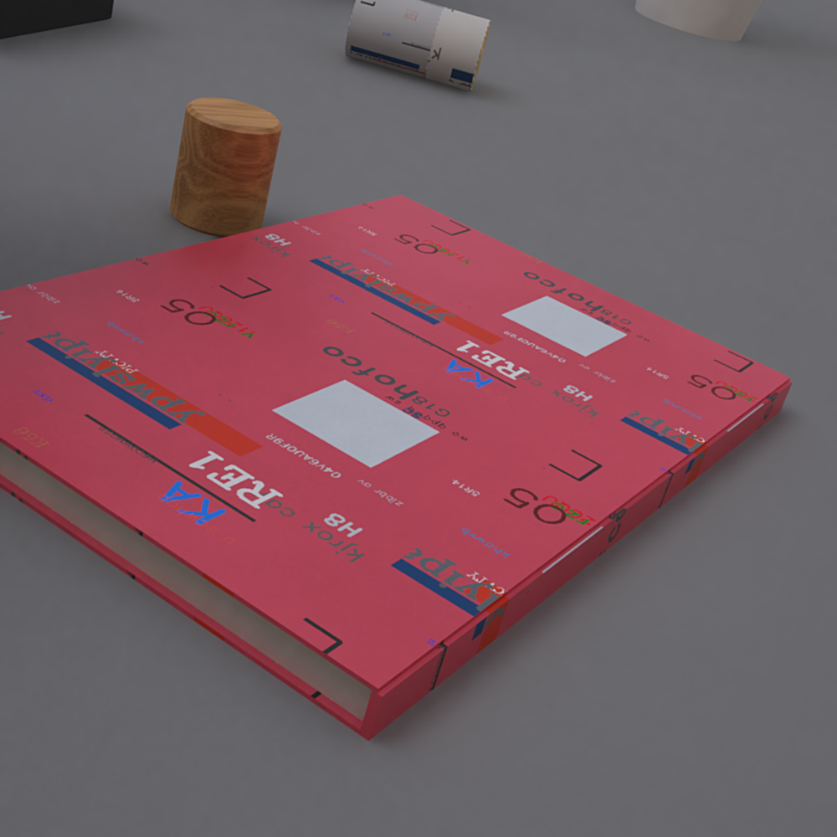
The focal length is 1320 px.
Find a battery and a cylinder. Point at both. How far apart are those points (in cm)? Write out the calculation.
Battery: at (418, 39), depth ≈ 59.5 cm
Cylinder: at (224, 166), depth ≈ 37.5 cm
Offset in the image plane ≈ 11.4 cm
Depth offset = 59.5 - 37.5 = 22.0 cm
Distance = √(offset in the image plane² + depth offset²) = √(11.4² + 22.0²) = 24.8 cm
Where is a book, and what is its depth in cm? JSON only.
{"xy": [356, 437], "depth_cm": 28.0}
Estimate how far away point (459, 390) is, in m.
0.31
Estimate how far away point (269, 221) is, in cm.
40.7
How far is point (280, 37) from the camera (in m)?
0.62
